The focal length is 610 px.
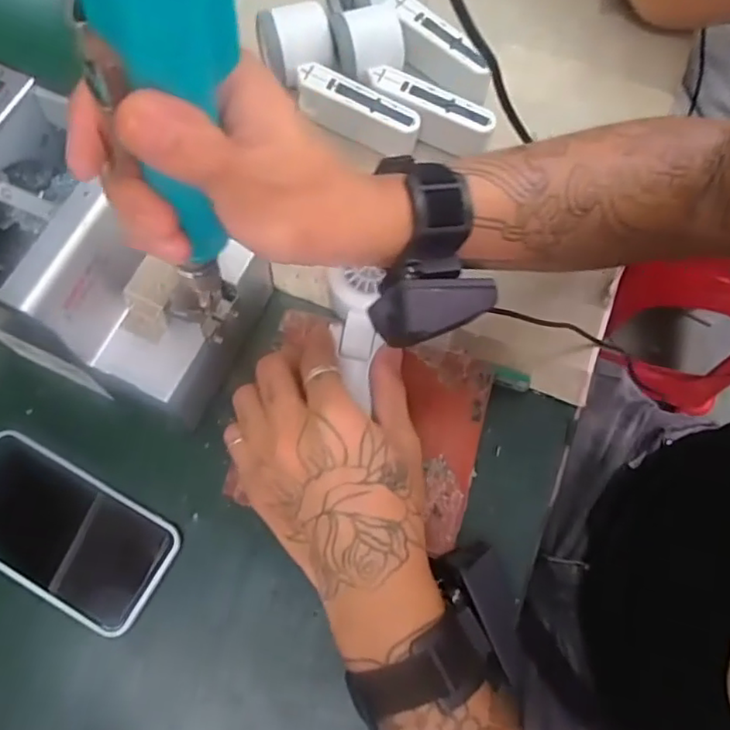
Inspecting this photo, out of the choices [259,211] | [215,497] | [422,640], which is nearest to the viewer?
[259,211]

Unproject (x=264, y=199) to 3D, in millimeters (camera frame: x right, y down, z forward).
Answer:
(-39, -64, 234)

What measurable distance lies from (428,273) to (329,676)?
25.1 centimetres

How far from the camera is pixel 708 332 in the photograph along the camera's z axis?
1.203m

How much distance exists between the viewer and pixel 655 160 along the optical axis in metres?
0.343

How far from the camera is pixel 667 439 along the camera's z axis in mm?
555

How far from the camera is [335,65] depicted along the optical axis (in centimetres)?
48.2

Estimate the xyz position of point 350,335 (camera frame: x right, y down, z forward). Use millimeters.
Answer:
(-10, -18, 380)

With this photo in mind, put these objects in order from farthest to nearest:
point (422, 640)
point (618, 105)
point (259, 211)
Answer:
point (618, 105)
point (422, 640)
point (259, 211)

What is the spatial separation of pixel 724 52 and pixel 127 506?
69.7 cm

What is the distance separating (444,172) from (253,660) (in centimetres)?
30.7

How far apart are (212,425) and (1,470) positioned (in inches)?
5.54

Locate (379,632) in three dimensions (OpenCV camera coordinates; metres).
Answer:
(0.006, 0.131, 0.296)

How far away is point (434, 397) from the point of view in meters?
0.392

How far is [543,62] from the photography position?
53.3cm

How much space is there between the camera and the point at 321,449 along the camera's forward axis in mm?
298

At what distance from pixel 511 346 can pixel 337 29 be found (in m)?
0.280

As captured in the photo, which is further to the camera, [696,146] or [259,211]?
[696,146]

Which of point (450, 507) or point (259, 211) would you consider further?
point (450, 507)

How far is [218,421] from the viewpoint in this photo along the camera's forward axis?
1.375 ft

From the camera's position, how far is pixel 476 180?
314mm

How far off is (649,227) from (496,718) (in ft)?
0.896
